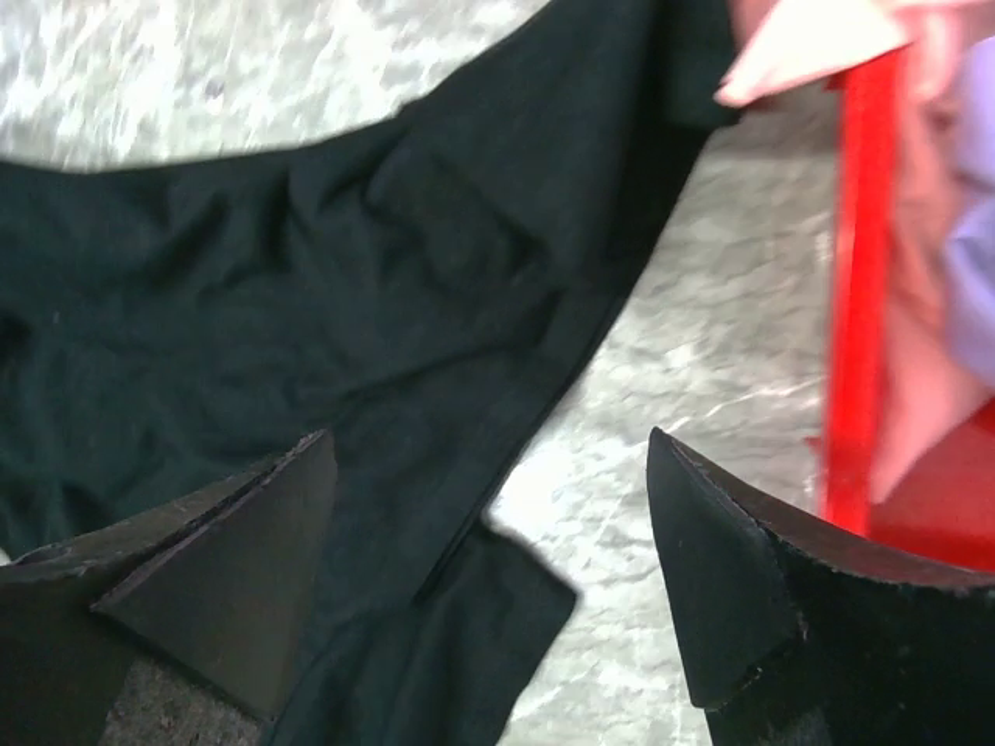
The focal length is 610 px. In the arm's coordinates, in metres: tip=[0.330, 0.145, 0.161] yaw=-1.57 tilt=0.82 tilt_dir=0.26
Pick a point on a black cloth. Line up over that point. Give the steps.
Black cloth: at (401, 283)
Spot straight below the gripper: (587, 382)
Gap right in the picture ≈ -0.084 m
Gap up in the picture ≈ 0.047 m
Picture right, in the arm's axes = (cos(yaw), sin(yaw)) = (cos(-1.57), sin(-1.57)) = (0.001, -1.000)
Picture up, in the arm's axes = (-sin(yaw), cos(yaw)) = (1.000, 0.001)
Move = gap right × picture right + gap up × picture up = -0.084 × (0.001, -1.000) + 0.047 × (1.000, 0.001) = (0.047, 0.084) m
Target = tip + move = (0.330, 0.145) + (0.047, 0.084) = (0.377, 0.229) m
Length of the move = √(0.047² + 0.084²) = 0.096 m
Already lined up (within 0.02 m)? 0.096 ≥ 0.02, so no
